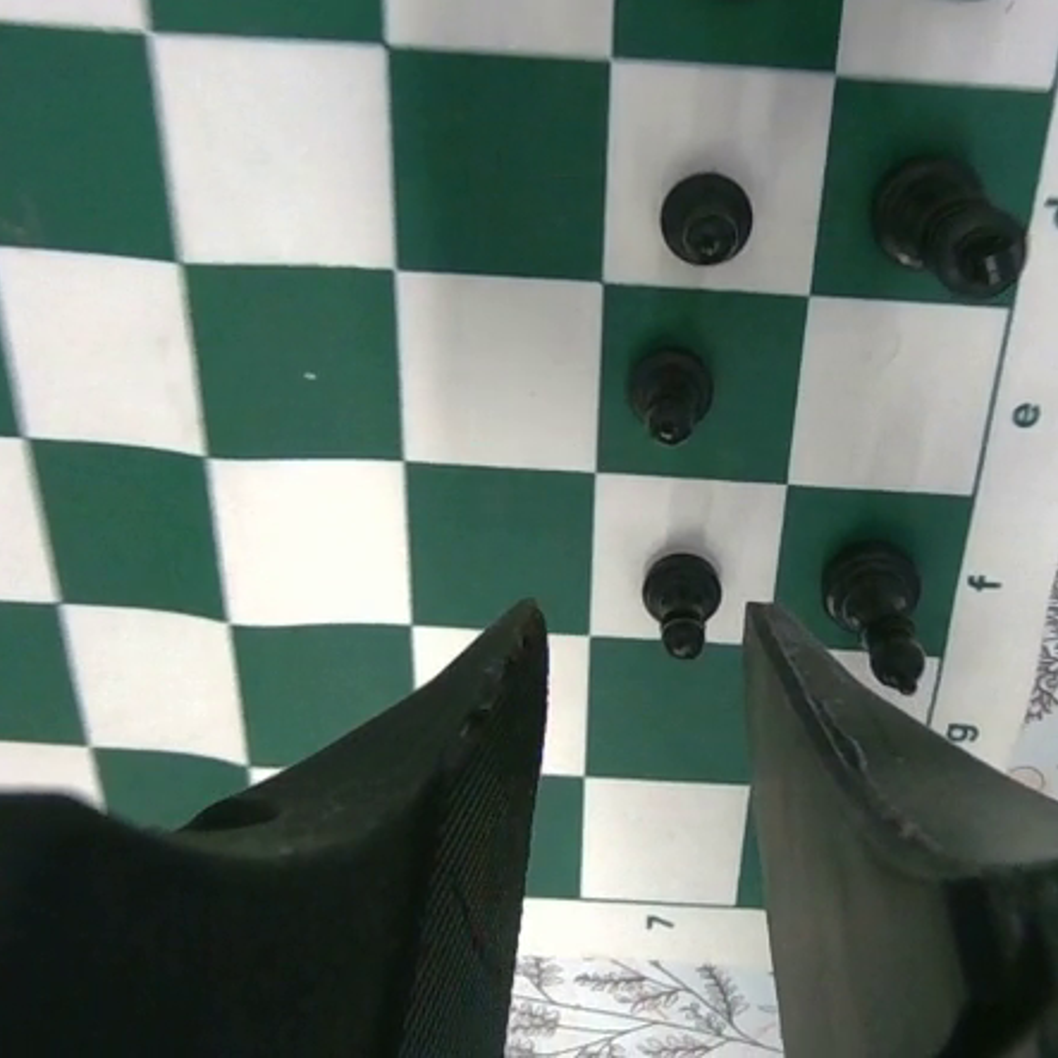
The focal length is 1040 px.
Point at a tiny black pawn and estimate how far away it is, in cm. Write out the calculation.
Location: (708, 216)
Edge pixels: (660, 218), (751, 218)
Size in pixels = 751 - 660 = 91 px
Real size ≈ 1.5 cm
Depth = focal length · real size / size in pixels = 1040 · 1.5 / 91 = 17.1 cm
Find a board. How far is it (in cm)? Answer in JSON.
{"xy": [168, 197], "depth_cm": 17.8}
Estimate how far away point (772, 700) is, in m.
0.12
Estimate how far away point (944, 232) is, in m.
0.15
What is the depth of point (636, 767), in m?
0.23
